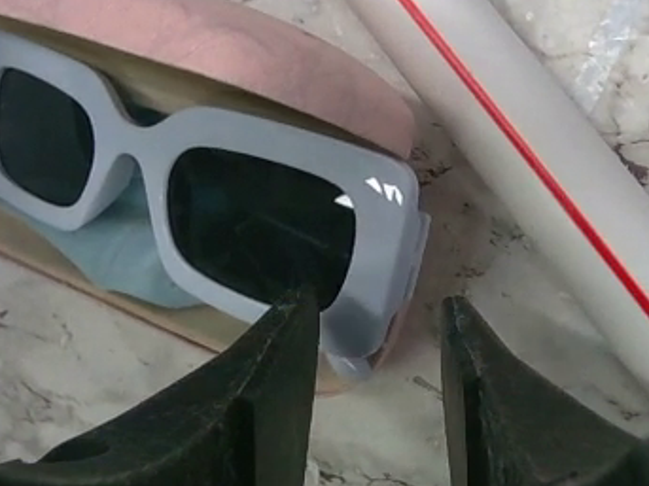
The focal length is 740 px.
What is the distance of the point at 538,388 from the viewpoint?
9.4cm

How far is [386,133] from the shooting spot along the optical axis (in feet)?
0.46

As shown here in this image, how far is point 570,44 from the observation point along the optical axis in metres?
0.17

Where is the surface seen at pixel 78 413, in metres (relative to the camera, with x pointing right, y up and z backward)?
(-0.077, -0.054, -0.245)

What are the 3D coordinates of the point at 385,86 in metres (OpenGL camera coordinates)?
(0.012, 0.030, -0.140)

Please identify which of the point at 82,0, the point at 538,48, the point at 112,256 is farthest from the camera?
the point at 112,256

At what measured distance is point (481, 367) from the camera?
10.2cm

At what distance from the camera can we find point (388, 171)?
0.474 ft

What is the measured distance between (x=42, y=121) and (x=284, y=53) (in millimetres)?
104

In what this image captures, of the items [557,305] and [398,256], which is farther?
[557,305]

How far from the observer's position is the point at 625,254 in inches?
5.33

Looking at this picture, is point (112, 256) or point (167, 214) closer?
point (167, 214)

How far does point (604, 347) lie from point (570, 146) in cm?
5.1

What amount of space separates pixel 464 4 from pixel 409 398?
0.10 m

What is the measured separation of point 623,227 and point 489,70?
0.135 feet

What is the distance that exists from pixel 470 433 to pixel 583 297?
0.218 feet

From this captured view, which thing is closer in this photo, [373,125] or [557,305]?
[373,125]

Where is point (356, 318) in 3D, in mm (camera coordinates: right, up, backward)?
(7, -15, -154)

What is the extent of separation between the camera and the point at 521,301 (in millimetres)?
174

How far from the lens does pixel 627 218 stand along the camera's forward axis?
13.7cm

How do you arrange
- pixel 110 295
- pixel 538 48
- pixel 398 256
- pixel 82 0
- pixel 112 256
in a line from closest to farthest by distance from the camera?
pixel 82 0 < pixel 398 256 < pixel 538 48 < pixel 112 256 < pixel 110 295

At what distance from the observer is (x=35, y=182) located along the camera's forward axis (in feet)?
0.68

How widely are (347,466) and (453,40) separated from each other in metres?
0.11
